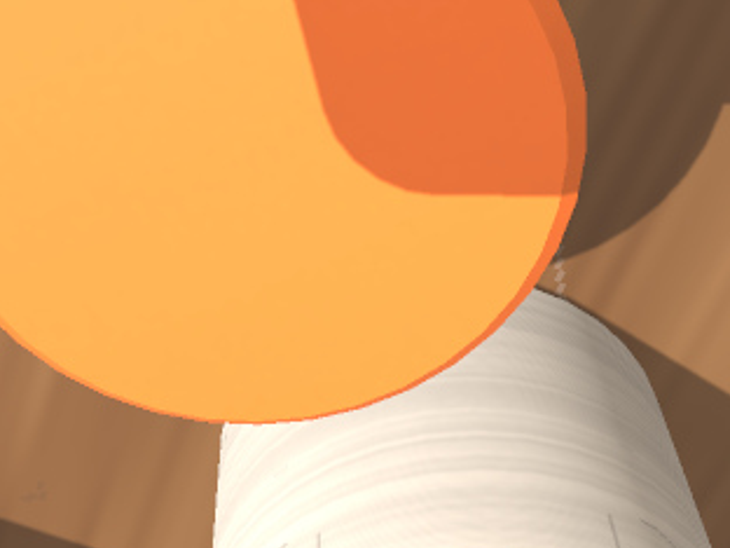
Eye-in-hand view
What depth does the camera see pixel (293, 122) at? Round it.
0.07m
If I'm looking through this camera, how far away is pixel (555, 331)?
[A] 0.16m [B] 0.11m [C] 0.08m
B
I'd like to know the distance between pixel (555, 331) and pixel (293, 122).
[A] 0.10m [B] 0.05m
B
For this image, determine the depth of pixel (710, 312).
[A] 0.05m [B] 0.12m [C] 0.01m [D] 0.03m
B
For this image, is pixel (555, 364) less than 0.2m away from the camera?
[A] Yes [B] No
A
